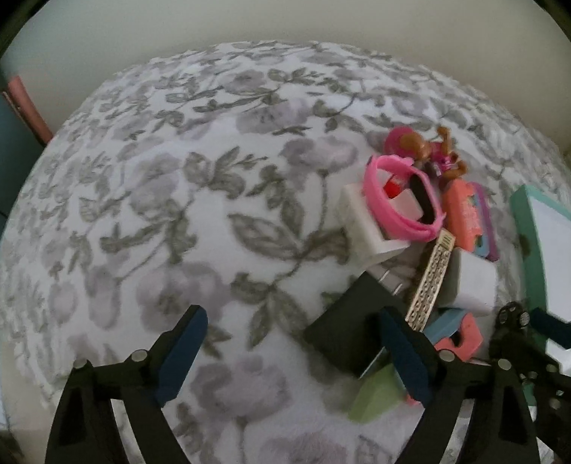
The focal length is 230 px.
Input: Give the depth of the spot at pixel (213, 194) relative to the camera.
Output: 182 mm
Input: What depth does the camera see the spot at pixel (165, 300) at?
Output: 147 mm
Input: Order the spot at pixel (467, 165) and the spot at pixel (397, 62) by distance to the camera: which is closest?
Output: the spot at pixel (467, 165)
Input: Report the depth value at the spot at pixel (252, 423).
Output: 109 mm
